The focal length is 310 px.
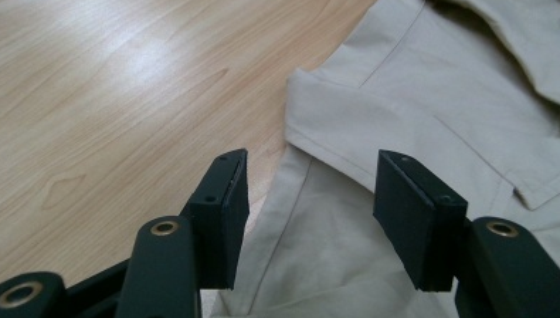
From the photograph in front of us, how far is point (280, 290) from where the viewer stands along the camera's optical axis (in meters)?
0.117

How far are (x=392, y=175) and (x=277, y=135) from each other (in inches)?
2.99

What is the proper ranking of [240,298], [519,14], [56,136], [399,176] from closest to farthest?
[399,176]
[240,298]
[56,136]
[519,14]

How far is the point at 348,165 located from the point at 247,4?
151 millimetres

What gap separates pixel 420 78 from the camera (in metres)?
0.157

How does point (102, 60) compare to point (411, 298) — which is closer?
point (411, 298)

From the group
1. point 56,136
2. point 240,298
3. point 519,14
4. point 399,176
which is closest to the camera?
point 399,176

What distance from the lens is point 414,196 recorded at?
0.075 metres

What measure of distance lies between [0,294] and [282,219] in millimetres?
91

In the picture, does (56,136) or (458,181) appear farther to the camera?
(56,136)

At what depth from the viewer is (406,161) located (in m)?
0.089

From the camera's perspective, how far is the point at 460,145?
0.413ft

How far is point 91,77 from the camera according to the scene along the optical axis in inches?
6.99

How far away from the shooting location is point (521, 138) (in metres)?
0.135

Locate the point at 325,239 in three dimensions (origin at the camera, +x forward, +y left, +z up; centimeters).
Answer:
(12.4, -1.8, -3.2)

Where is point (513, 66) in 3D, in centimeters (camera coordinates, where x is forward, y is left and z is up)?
(16.3, -12.7, 5.0)

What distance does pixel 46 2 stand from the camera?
0.216m

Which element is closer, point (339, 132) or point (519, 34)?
point (339, 132)

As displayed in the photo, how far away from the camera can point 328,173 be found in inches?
5.39

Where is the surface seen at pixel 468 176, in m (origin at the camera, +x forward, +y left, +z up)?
(0.120, -0.075, -0.007)

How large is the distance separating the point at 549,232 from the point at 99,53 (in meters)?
0.244

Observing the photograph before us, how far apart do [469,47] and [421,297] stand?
0.465 ft

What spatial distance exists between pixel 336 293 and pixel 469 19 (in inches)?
7.20
